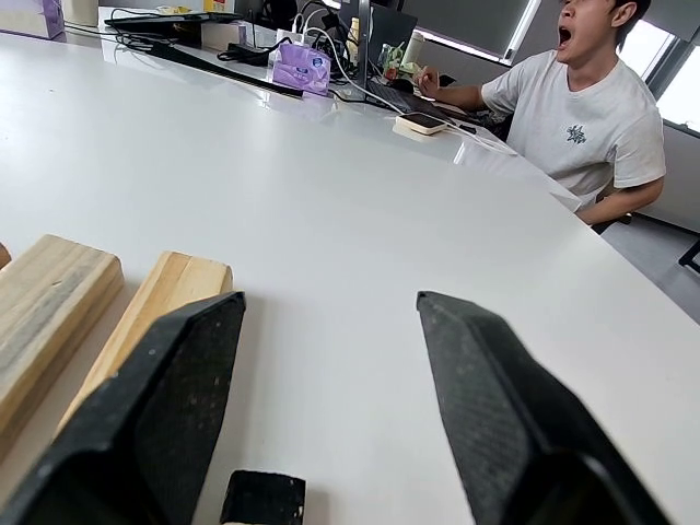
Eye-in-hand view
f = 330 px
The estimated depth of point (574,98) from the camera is 87.9 centimetres.
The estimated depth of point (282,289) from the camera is 19.4 centimetres.
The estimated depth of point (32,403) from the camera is 10.8 centimetres.
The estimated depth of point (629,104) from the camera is 82.5 centimetres.
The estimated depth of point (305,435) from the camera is 13.2 centimetres.
